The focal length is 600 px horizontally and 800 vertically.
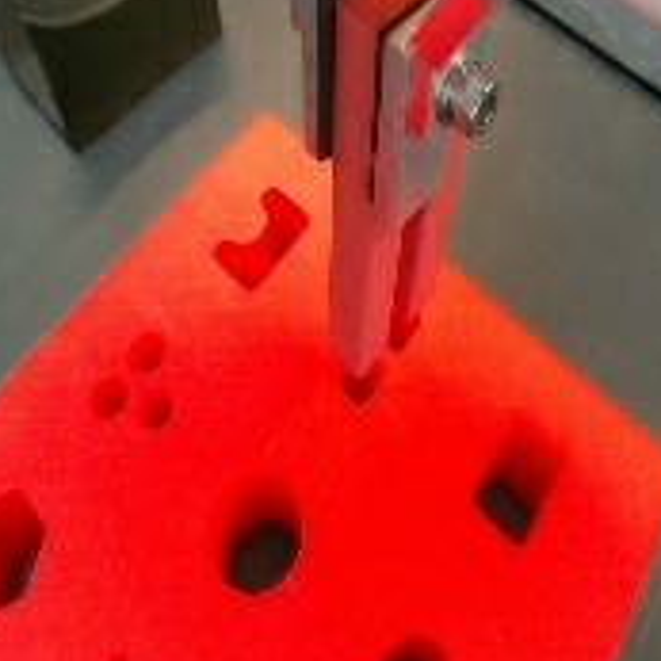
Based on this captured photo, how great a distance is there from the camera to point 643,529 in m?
0.225

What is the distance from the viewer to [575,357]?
0.309 m

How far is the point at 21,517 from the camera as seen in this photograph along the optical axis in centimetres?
24.4

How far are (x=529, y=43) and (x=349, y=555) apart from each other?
1.000 ft

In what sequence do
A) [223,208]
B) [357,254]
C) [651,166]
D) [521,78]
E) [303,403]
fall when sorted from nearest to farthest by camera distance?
[357,254], [303,403], [223,208], [651,166], [521,78]

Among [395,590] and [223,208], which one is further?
[223,208]

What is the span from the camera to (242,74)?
39.2cm

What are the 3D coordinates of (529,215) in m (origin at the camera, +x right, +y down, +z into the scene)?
(0.115, -0.050, 0.344)

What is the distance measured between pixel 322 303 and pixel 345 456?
5.4 centimetres

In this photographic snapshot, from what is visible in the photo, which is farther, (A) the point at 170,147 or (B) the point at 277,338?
(A) the point at 170,147

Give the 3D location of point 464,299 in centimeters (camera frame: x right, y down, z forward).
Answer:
(5.9, -1.0, 26.4)

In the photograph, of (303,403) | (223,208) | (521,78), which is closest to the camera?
(303,403)

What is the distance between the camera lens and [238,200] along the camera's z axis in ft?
0.937

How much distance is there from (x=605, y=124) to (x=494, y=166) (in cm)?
7.9

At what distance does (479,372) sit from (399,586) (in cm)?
7.4

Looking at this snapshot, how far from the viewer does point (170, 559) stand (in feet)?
0.729

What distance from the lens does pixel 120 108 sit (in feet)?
1.224

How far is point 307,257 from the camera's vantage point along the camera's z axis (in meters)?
0.273

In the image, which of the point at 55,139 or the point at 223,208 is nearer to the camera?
the point at 223,208

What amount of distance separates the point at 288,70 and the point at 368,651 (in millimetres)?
284

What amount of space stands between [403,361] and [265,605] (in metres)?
0.090

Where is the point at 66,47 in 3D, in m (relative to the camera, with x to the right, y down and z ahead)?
(-0.146, -0.118, 0.324)

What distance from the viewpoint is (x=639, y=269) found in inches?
12.97
